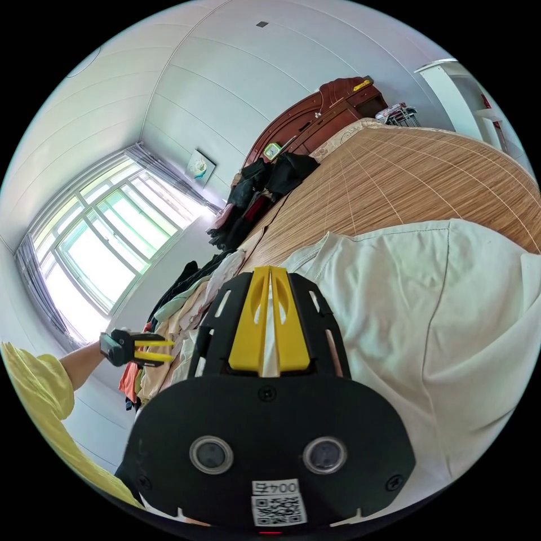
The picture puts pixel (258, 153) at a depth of 1.427 m.
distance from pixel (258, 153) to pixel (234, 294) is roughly 1.890 m
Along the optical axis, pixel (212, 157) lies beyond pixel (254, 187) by 0.458 m.
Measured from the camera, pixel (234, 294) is 0.091 m away.
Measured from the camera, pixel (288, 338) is 0.069 m away.
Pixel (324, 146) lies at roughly 1.016 m from the camera.
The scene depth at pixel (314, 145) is 1.087 m.
